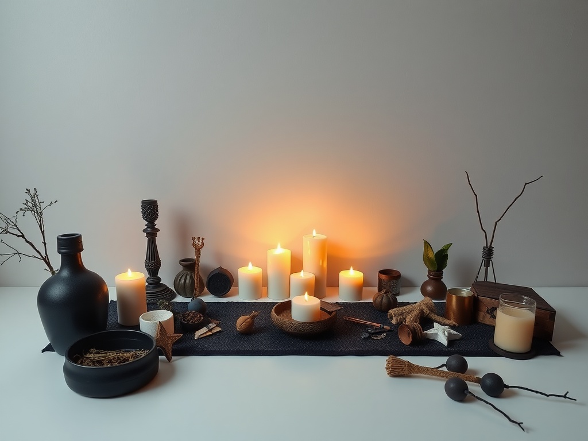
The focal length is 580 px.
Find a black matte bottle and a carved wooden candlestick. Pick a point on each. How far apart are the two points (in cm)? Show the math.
Black matte bottle: pixel (72, 297), depth ≈ 120.1 cm
Carved wooden candlestick: pixel (153, 253), depth ≈ 156.3 cm
Gap across the image ≈ 10.7 cm
Depth gap = 156.3 − 120.1 = 36.2 cm
Straight-line distance = √(gap across the image² + depth gap²) = √(10.7² + 36.2²) = 37.7 cm
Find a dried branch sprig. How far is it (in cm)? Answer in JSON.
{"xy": [503, 214], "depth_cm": 154.0}
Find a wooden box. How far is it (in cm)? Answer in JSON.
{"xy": [491, 305], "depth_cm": 137.4}
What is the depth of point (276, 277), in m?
1.557
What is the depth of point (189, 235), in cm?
164.4
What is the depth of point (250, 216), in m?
1.631
